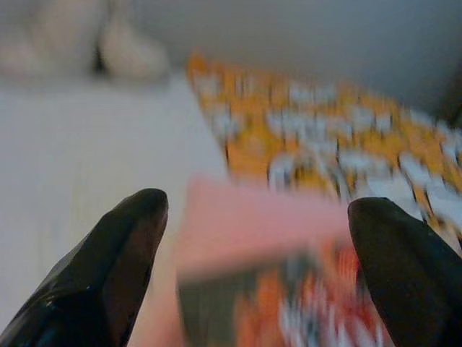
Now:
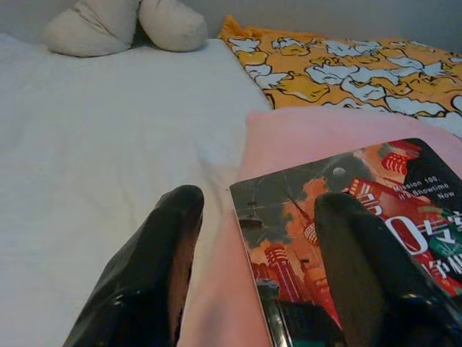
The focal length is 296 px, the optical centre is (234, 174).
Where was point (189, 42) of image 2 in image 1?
[150, 76]
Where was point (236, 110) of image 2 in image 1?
[187, 161]
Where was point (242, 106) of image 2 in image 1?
[195, 156]
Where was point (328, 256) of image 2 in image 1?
on the gripper
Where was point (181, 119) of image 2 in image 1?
[127, 170]
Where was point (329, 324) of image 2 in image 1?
out of view
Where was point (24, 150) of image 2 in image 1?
out of view
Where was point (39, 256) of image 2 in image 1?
out of view
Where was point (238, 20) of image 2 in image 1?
[204, 55]
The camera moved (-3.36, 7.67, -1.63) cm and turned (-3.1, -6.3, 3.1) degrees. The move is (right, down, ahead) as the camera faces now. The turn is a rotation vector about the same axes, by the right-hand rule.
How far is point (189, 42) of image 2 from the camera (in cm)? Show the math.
Same point in image 1: (150, 76)
Lens distortion: small
Corrected for the turn = (150, 76) rotated by (3.1, 6.3, -3.1) degrees = (177, 65)
Shift in y = 65 - 42 = 23 px
Pixels from centre = 65 - 174 = -109 px
Depth = (focal length × move down - pixels from centre × move ahead) / shift = (296 × 7.67 - (-109) × (-1.63)) / 23 = (2270.32 - 177.67) / 23 = 2092.65 / 23 = 91.0 cm
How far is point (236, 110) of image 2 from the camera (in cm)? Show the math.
Same point in image 1: (187, 161)
Lens distortion: small
Corrected for the turn = (187, 161) rotated by (3.1, 6.3, -3.1) degrees = (219, 147)
Shift in y = 147 - 110 = 37 px
Pixels from centre = 147 - 174 = -27 px
Depth = (focal length × move down - pixels from centre × move ahead) / shift = (296 × 7.67 - (-27) × (-1.63)) / 37 = (2270.32 - 44.01) / 37 = 2226.31 / 37 = 60.2 cm
